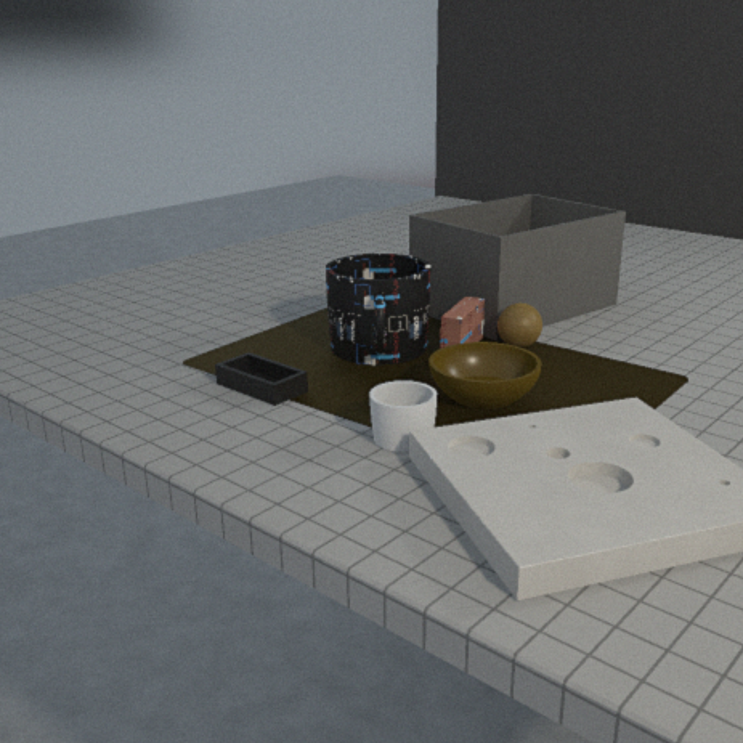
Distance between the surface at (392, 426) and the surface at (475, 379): 144 mm
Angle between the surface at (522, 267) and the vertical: 0°
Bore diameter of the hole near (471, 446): 32 mm
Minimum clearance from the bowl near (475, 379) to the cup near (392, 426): 34 mm
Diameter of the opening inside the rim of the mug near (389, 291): 89 mm
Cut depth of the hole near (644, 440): 4 mm
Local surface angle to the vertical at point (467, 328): 0°
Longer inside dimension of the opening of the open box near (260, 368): 66 mm
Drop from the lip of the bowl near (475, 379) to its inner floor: 25 mm
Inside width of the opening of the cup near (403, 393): 44 mm
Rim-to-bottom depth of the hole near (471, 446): 5 mm
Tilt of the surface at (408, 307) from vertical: 1°
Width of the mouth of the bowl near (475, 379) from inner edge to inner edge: 85 mm
